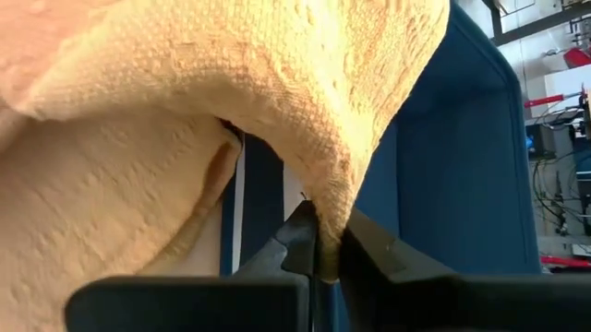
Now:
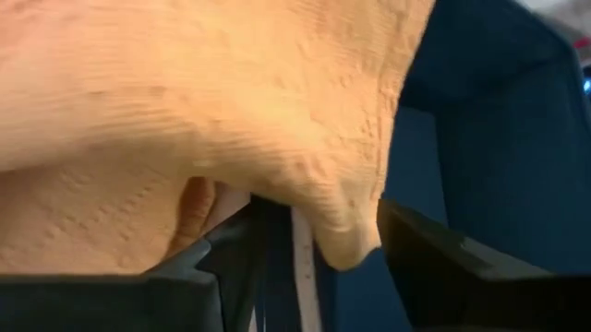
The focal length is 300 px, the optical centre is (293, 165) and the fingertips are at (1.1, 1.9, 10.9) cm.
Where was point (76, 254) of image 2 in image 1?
[107, 204]
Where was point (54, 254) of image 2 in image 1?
[86, 201]
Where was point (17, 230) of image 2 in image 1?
[58, 172]
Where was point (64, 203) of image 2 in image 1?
[102, 155]
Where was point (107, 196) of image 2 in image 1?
[140, 156]
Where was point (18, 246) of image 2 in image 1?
[57, 188]
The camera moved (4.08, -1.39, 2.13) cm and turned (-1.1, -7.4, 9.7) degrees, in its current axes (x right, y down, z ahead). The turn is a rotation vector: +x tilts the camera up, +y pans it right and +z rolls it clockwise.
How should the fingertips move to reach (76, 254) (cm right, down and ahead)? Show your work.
Match in image 1: (107, 204)
Lens distortion: small
Without the rotation = (107, 204) rotated by (1.1, 7.4, -9.7) degrees = (165, 221)
Shift in x = 165 - 76 = 89 px
Pixels from centre = 165 - 293 = -128 px
Depth = (focal length * move right - pixels from centre * move ahead) / shift = (300 * 4.08 - (-128) * 2.13) / 89 = (1224 - (-272.64)) / 89 = 1496.64 / 89 = 16.8 cm
Right of the camera ≈ -12.4 cm
Down from the camera ≈ 5.1 cm
Offset = (right, down, depth) - fingertips = (-12.4, 5.1, 16.8) - (1.1, 1.9, 10.9) = (-13.5, 3.2, 5.9) cm
Between the fingers? no
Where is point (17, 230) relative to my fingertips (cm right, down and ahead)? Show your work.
Match in image 1: (58, 172)
Lens distortion: small
Without the rotation = (58, 172) rotated by (1.1, 7.4, -9.7) degrees = (119, 199)
Shift in x = 119 - 17 = 102 px
Pixels from centre = 119 - 293 = -174 px
Depth = (focal length * move right - pixels from centre * move ahead) / shift = (300 * 4.08 - (-174) * 2.13) / 102 = (1224 - (-370.62)) / 102 = 1594.62 / 102 = 15.6 cm
Right of the camera ≈ -14.6 cm
Down from the camera ≈ 3.4 cm
Offset = (right, down, depth) - fingertips = (-14.6, 3.4, 15.6) - (1.1, 1.9, 10.9) = (-15.7, 1.5, 4.7) cm
Between the fingers? no
